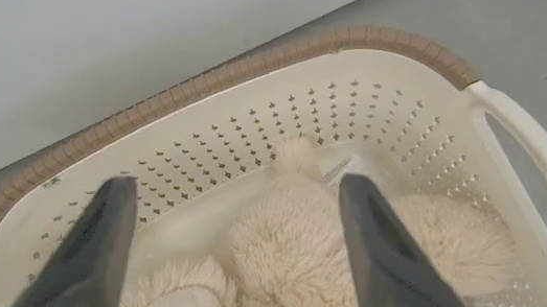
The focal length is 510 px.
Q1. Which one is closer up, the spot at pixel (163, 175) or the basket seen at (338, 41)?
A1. the basket seen at (338, 41)

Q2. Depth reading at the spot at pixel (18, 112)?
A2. 34.5 centimeters

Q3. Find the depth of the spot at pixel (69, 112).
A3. 37.6 centimeters

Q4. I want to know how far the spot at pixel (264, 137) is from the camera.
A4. 35.0 centimeters

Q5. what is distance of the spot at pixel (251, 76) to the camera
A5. 27.7 centimeters

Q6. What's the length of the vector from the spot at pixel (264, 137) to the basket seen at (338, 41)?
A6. 10.5 centimeters

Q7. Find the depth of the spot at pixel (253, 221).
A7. 29.5 centimeters

